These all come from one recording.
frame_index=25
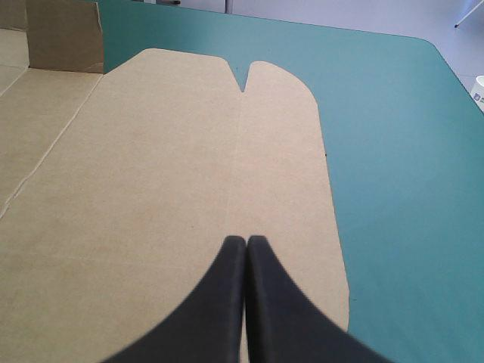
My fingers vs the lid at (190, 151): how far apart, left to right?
5.6 cm to the left to line up with the lid at (190, 151).
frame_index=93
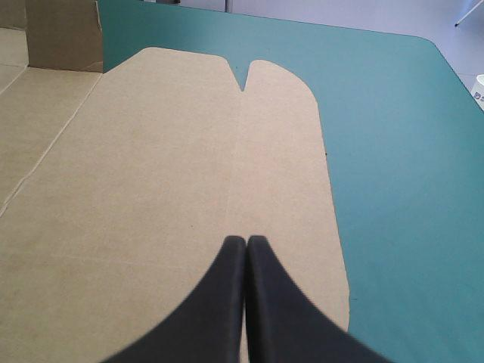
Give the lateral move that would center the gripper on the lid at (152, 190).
That's 8.3 cm to the left.
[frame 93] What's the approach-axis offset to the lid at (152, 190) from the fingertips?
20.6 cm from the fingertips.
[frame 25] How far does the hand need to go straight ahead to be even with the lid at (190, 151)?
It's 27.2 cm.
